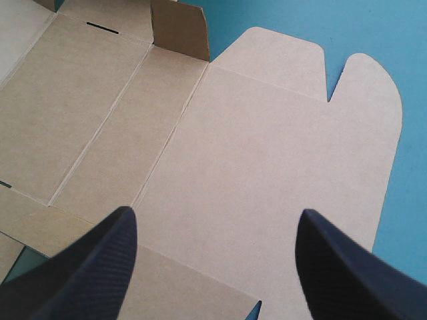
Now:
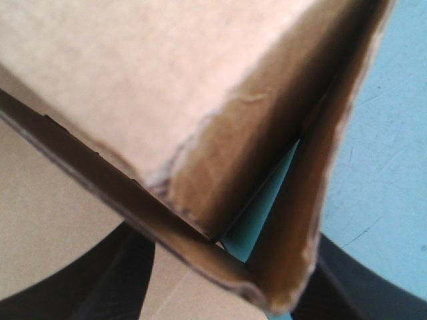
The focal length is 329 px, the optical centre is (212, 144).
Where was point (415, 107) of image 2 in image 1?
[287, 76]
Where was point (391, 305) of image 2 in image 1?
on the gripper
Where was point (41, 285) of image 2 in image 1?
on the gripper
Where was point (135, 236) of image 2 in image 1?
on the gripper
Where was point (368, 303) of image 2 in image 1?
on the gripper
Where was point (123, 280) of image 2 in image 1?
on the gripper
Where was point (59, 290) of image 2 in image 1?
on the gripper
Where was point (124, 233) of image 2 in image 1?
on the gripper
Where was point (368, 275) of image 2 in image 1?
on the gripper
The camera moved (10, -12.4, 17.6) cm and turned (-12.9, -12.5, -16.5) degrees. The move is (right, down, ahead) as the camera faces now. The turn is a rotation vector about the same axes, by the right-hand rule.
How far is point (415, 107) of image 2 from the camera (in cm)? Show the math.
In image 1: (287, 76)
Lens distortion: small
Without the rotation = (287, 76) rotated by (12.9, 12.5, 16.5) degrees = (407, 25)
Shift in y = 25 - 107 = -82 px
Pixels from centre = 25 - 144 = -119 px
Depth = (focal length * move down - pixels from centre * move ahead) / shift = (329 * (-12.4) - (-119) * 17.6) / (-82) = (-4079.6 - (-2094.4)) / (-82) = -1985.2 / (-82) = 24.2 cm
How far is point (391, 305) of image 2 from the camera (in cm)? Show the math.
In image 1: it moves with the camera, so can't triangulate
Estimated depth: about 6.5 cm
